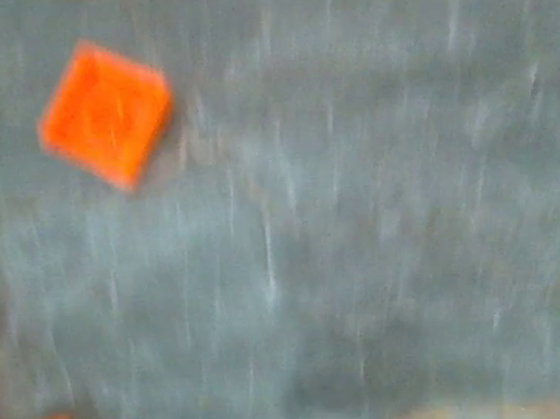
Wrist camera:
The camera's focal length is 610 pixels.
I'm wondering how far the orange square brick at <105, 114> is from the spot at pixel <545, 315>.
Somewhere around 141 millimetres.
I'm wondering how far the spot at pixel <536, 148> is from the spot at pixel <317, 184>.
Somewhere around 63 millimetres.
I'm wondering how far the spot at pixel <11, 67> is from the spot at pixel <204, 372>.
Somewhere around 125 millimetres.
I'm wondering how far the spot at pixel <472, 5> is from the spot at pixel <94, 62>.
Somewhere around 117 millimetres.
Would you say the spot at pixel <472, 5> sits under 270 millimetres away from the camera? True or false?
True
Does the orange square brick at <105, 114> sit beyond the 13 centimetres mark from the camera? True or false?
True
